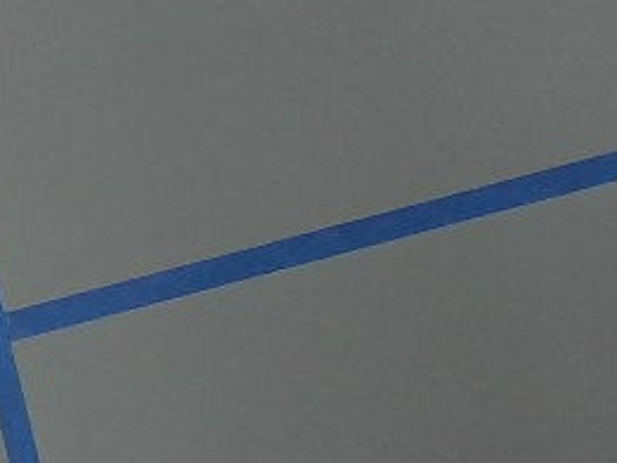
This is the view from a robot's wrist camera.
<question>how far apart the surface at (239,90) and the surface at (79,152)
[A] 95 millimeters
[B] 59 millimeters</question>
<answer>[B] 59 millimeters</answer>
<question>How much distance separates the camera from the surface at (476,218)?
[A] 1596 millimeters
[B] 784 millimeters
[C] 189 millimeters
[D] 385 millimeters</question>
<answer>[D] 385 millimeters</answer>
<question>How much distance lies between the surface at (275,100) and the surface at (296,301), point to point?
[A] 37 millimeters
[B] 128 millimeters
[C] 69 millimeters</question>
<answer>[C] 69 millimeters</answer>
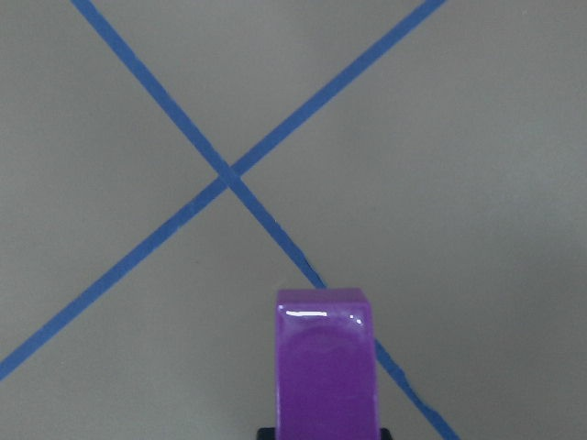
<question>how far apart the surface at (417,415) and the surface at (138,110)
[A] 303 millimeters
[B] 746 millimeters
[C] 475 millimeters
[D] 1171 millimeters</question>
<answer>[A] 303 millimeters</answer>
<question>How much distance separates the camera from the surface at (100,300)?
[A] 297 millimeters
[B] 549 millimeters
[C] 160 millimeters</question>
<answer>[A] 297 millimeters</answer>
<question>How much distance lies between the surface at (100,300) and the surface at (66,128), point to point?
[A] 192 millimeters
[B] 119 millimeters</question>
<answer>[B] 119 millimeters</answer>
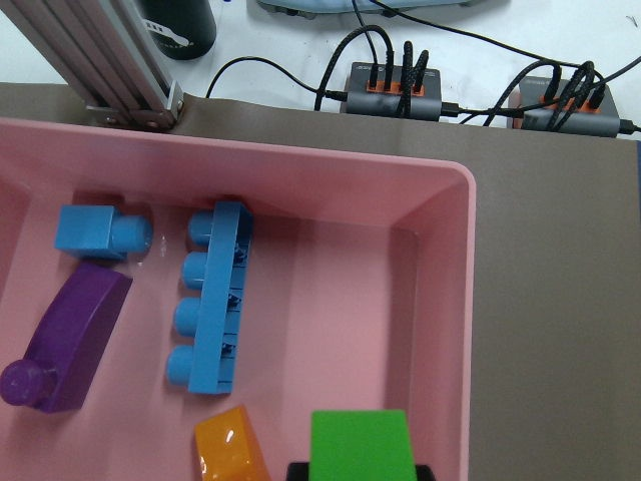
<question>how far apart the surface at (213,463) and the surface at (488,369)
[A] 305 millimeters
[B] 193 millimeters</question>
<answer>[B] 193 millimeters</answer>
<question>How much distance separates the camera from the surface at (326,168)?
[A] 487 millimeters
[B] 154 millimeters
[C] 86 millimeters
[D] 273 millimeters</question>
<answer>[D] 273 millimeters</answer>
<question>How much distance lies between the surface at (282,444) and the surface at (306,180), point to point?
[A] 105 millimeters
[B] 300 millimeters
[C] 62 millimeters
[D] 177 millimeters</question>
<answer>[D] 177 millimeters</answer>
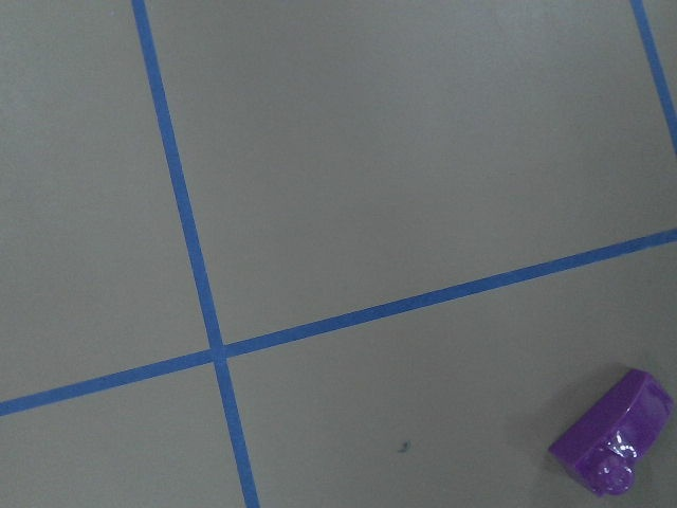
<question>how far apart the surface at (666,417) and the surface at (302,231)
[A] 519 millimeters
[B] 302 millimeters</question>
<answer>[B] 302 millimeters</answer>
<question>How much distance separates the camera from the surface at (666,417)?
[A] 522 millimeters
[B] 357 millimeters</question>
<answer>[B] 357 millimeters</answer>
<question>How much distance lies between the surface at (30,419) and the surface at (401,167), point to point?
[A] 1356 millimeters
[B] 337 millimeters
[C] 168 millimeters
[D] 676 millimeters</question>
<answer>[B] 337 millimeters</answer>
